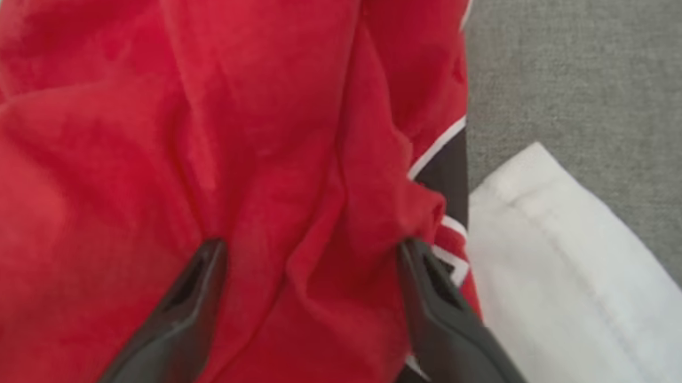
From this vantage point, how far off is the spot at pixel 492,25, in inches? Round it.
Maybe 6 inches.

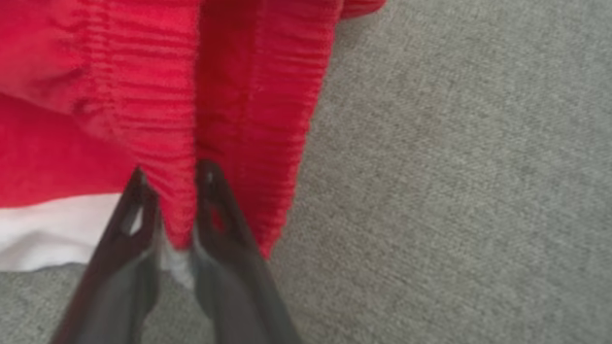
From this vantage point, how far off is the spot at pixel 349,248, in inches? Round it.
Maybe 5 inches.

